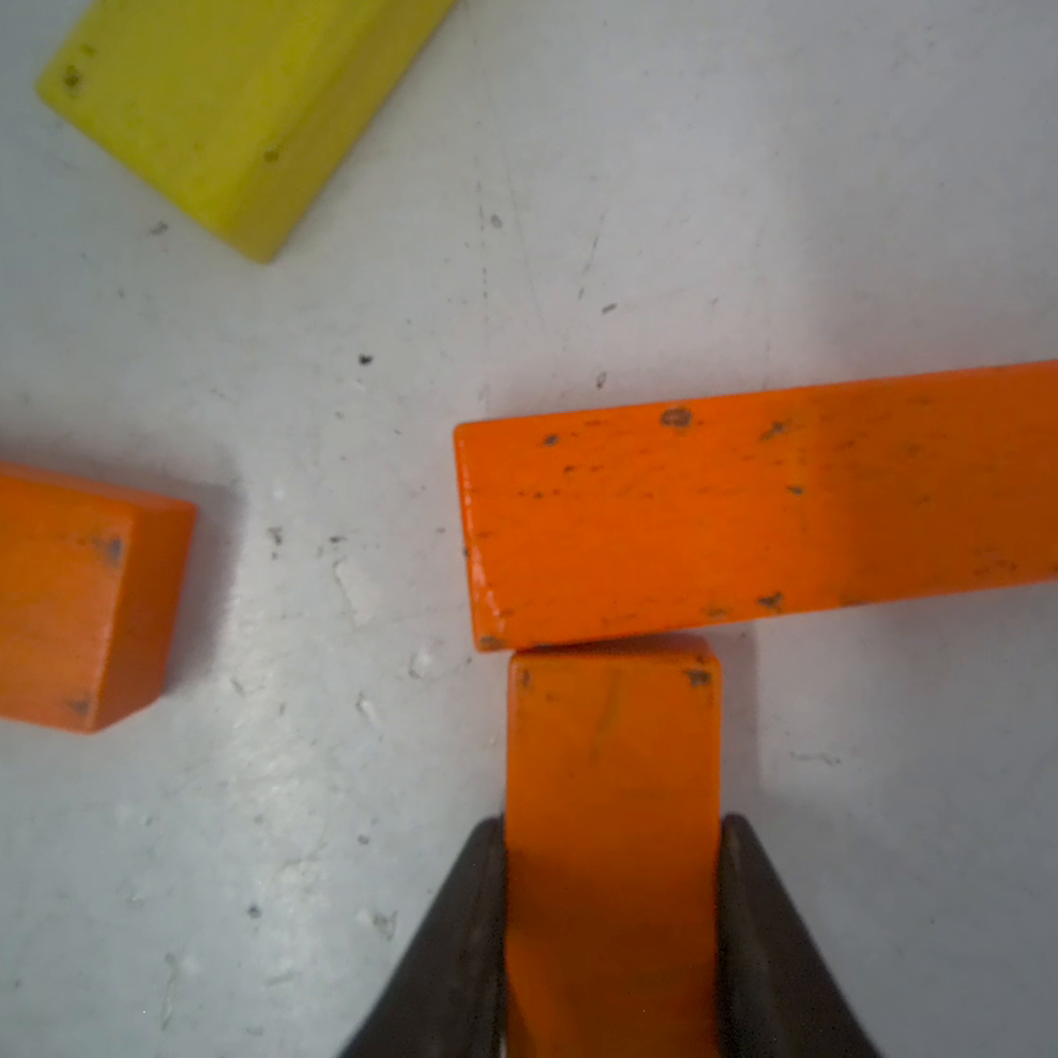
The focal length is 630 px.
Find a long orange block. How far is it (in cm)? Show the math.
Pixel: (613, 710)
Edge pixels: (506, 847), (717, 848)
Size in pixels = sqrt((717 - 506)^2 + (848 - 847)^2) = 211 px
Physical size: about 2.8 cm
Distance = focal length * physical size / size in pixels = 630 * 2.8 / 211 = 8.4 cm
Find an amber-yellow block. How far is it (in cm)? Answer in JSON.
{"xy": [242, 46], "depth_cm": 8.0}
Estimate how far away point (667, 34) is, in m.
0.10
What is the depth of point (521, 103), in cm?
9.4
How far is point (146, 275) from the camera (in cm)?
9.1
